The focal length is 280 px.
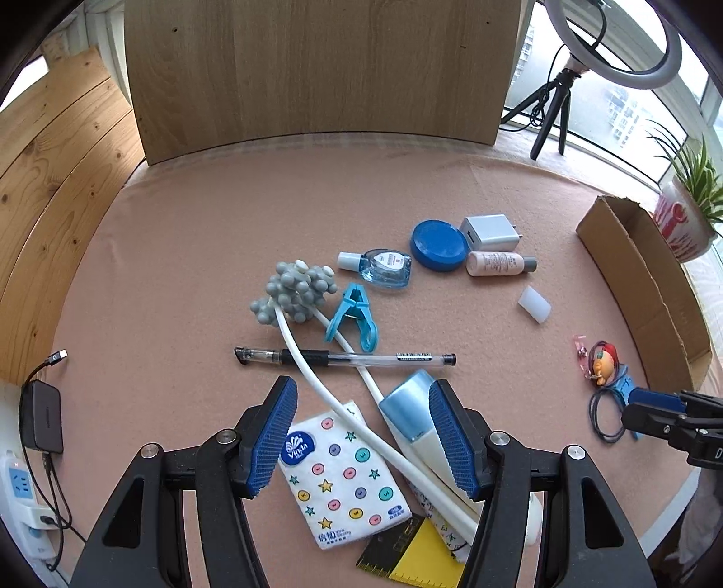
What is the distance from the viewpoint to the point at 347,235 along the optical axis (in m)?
0.232

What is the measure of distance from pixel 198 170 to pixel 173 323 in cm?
22.1

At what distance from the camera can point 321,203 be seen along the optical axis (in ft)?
0.822

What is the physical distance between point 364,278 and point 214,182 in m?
0.221

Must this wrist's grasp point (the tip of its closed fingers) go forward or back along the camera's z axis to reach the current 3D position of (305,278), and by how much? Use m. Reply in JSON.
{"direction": "forward", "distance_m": 0.032}

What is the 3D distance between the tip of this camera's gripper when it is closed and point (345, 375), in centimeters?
4.9

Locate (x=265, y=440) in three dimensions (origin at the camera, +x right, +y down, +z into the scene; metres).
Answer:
(-0.031, 0.042, 0.077)

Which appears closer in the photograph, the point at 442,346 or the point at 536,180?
the point at 442,346

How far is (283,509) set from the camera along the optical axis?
13.2cm

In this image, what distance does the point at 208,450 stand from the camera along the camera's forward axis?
0.216 feet

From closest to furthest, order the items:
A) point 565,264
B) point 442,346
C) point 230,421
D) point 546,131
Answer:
point 230,421
point 442,346
point 565,264
point 546,131

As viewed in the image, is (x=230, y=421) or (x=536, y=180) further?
(x=536, y=180)

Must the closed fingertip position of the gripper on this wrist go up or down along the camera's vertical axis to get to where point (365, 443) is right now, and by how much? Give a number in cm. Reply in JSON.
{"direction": "down", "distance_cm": 3.6}

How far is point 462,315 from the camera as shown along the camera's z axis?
203 millimetres

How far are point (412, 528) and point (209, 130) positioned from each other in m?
0.480

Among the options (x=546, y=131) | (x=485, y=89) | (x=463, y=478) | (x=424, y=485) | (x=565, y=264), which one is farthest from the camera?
(x=546, y=131)

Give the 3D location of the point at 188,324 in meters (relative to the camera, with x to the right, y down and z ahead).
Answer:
(-0.135, 0.013, 0.184)

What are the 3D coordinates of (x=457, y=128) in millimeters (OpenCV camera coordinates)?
(139, -265, 330)

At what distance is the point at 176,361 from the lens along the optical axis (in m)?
0.170

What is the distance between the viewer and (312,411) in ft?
0.538

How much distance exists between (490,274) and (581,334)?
113 mm

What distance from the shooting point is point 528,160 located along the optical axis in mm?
344

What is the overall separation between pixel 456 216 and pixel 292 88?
26.4 cm

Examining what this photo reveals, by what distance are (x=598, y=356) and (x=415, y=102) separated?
370 mm

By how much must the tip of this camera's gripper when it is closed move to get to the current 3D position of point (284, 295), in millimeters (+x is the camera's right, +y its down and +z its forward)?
(-47, -42, 30)

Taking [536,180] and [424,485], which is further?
[536,180]

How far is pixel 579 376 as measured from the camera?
0.596ft
